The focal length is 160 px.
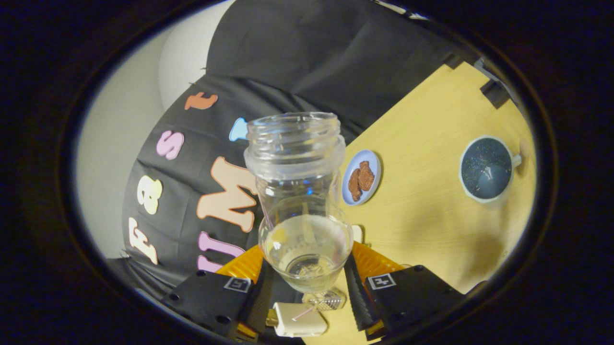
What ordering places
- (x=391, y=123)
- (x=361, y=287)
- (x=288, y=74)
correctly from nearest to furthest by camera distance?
(x=361, y=287) < (x=391, y=123) < (x=288, y=74)

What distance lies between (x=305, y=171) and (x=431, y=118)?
1.327ft

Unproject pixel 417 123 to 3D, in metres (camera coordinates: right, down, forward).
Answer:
(0.283, -0.169, 0.326)

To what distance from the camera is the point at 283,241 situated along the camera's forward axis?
0.09 meters

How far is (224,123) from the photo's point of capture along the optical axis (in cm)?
78.1

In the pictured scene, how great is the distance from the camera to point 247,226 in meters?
0.64

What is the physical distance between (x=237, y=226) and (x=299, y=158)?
70.3 centimetres

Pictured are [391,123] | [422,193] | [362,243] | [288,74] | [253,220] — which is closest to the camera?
[422,193]

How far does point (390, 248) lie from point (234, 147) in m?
0.83

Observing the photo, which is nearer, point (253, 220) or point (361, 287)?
point (361, 287)

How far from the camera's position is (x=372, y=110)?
838mm

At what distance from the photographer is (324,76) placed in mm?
715

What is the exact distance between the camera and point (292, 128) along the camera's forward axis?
0.203ft

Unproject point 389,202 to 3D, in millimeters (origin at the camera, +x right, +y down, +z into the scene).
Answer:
(182, 65, 331)

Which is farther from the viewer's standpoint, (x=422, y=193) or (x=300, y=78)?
(x=300, y=78)

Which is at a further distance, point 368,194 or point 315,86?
point 315,86

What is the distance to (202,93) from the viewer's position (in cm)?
81.1

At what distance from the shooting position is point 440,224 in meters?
0.19

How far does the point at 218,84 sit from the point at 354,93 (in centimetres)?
100.1

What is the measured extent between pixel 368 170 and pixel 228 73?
1.23m

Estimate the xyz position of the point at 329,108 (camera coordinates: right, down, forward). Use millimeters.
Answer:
(116, -532, 943)

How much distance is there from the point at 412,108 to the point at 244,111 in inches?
35.72

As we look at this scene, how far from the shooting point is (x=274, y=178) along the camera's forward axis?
0.07 metres
